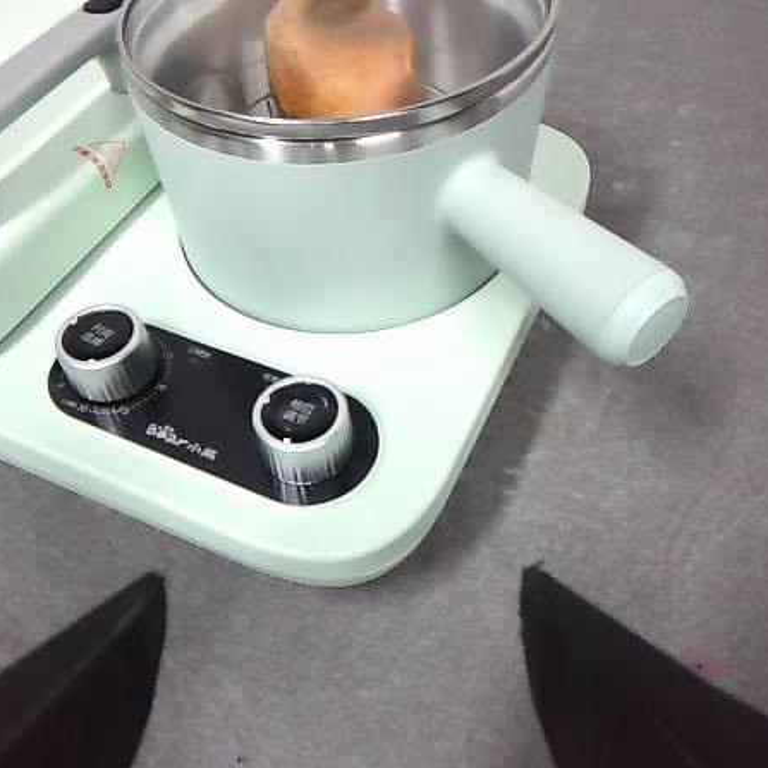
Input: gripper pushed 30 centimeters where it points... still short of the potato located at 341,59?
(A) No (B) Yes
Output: (A)
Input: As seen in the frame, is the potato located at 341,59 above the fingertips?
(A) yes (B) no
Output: (A)
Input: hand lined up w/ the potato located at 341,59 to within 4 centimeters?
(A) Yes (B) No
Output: (B)
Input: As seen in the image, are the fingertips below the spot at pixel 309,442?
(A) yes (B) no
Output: (A)
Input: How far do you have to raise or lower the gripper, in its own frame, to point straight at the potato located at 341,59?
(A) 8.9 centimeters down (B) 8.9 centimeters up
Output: (B)
